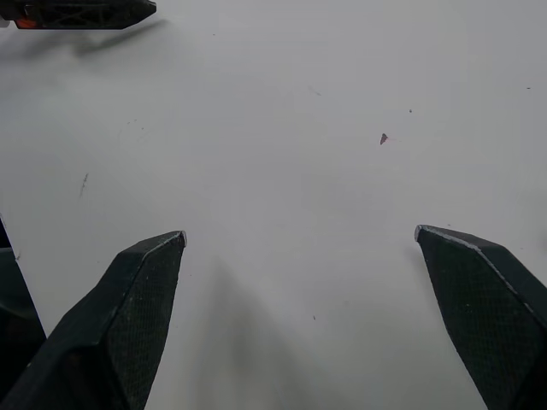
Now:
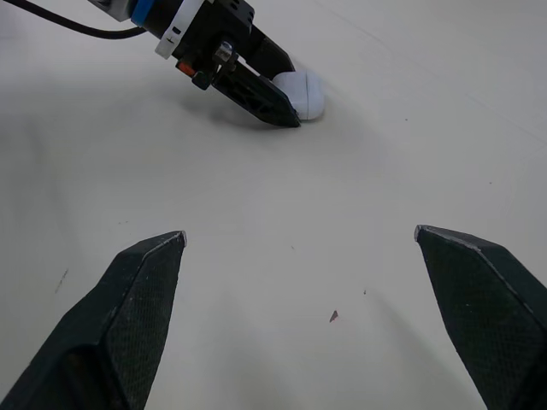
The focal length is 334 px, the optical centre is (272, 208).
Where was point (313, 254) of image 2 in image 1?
[351, 108]
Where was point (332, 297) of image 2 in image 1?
[386, 136]
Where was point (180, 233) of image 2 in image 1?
on the gripper
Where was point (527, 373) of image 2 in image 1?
on the gripper
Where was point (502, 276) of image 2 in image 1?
on the gripper
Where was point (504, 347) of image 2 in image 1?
on the gripper
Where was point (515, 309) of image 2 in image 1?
on the gripper
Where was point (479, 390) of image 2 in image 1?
on the gripper
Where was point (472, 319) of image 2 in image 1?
on the gripper
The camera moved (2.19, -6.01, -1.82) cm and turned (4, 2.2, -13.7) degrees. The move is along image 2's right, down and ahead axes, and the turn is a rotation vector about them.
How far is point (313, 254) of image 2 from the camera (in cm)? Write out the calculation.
In image 1: (351, 108)
Lens distortion: small
Without the rotation = (351, 108) rotated by (-4, -2.2, 13.7) degrees = (355, 153)
Parallax in y = 153 - 254 = -101 px
Pixels from centre = 153 - 208 = -55 px
Depth = (focal length · move down - pixels from centre · move ahead) / parallax = (334 · (-6.01) - (-55) · (-1.82)) / (-101) = (-2007.34 - 100.1) / (-101) = -2107.44 / (-101) = 20.9 cm
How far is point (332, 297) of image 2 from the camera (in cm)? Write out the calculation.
In image 1: (386, 136)
Lens distortion: small
Without the rotation = (386, 136) rotated by (-4, -2.2, 13.7) degrees = (382, 187)
Parallax in y = 187 - 297 = -110 px
Pixels from centre = 187 - 208 = -21 px
Depth = (focal length · move down - pixels from centre · move ahead) / parallax = (334 · (-6.01) - (-21) · (-1.82)) / (-110) = (-2007.34 - 38.22) / (-110) = -2045.56 / (-110) = 18.6 cm
